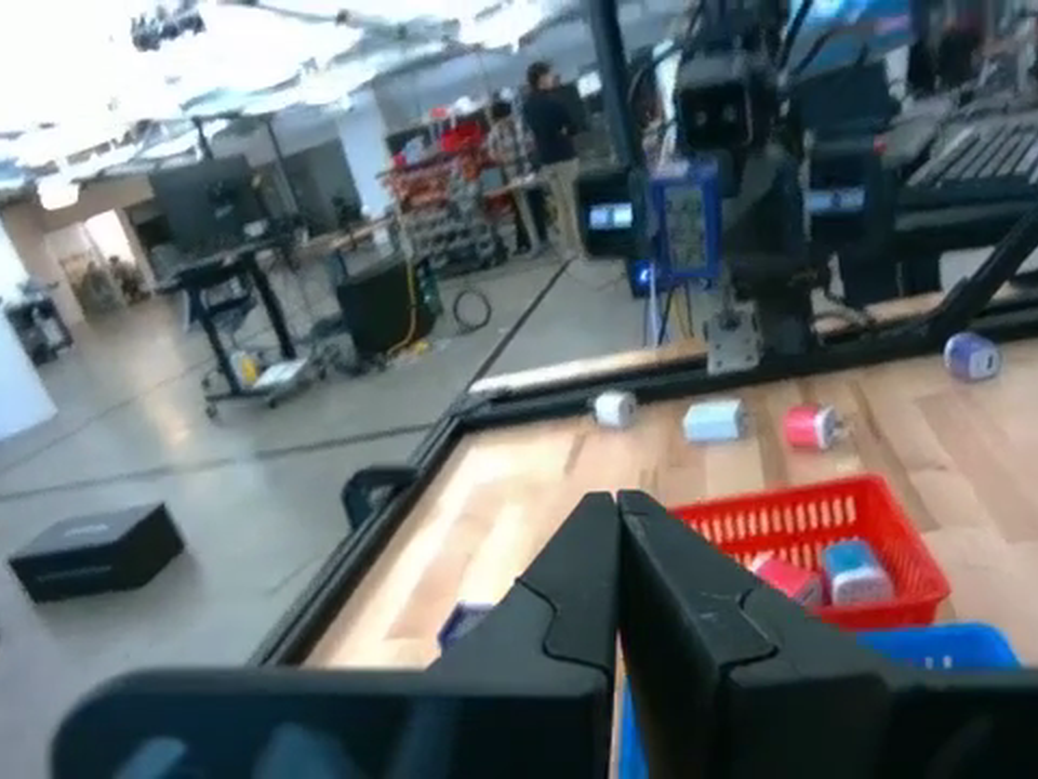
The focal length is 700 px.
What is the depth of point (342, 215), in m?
5.167
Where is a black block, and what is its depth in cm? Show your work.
Position in the image: (100, 552)
Endpoints: (15, 568), (181, 539)
Apparent size = √((181 - 15)² + (568 - 539)²) = 169 px
True size ≈ 60.2 cm
Depth = focal length × true size / apparent size = 700 × 60.2 / 169 = 249.3 cm
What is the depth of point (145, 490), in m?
3.409
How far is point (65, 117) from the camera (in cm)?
476.7
